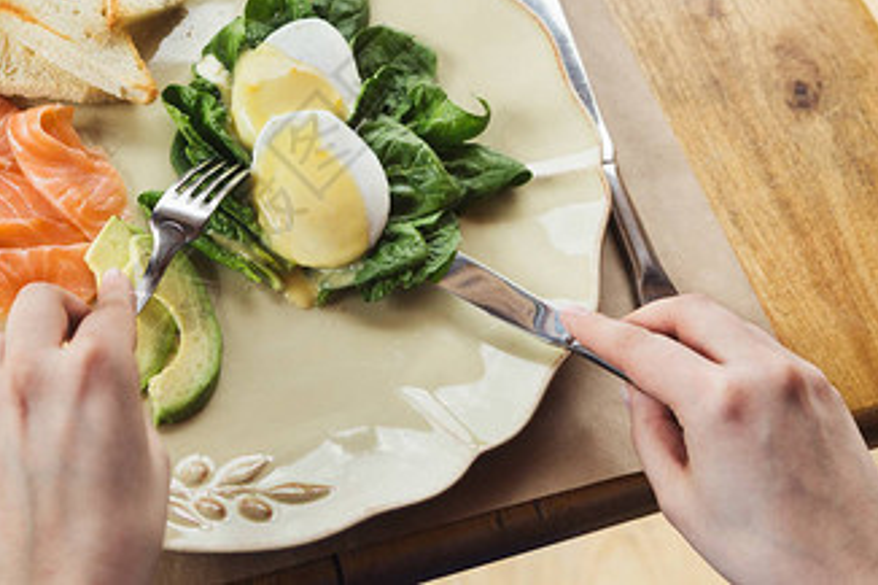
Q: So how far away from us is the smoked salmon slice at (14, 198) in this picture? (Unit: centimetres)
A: About 67.4 centimeters
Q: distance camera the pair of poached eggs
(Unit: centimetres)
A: About 65.4 centimeters
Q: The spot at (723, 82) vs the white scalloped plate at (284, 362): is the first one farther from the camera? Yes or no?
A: Yes
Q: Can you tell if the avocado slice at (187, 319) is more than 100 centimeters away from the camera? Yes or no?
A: No
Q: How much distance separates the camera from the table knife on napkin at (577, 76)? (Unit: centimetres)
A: About 73.1 centimeters
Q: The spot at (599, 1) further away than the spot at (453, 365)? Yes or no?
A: Yes
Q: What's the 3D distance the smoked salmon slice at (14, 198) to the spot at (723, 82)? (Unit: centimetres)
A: About 30.7 centimeters
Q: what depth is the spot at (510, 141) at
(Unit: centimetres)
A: About 70.4 centimeters
